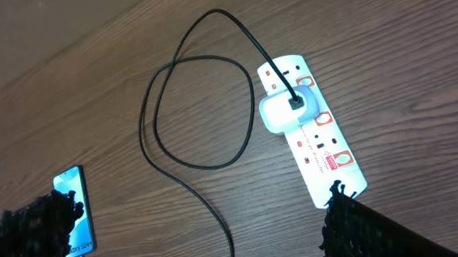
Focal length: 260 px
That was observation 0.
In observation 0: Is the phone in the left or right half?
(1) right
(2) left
2
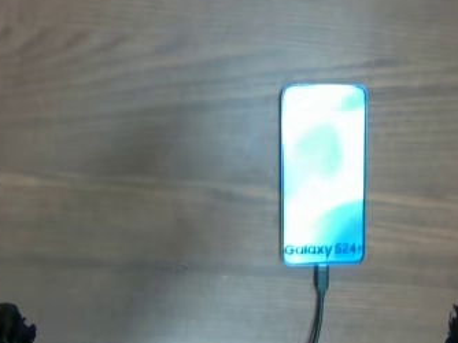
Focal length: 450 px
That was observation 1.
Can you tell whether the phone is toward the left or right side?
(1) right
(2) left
1
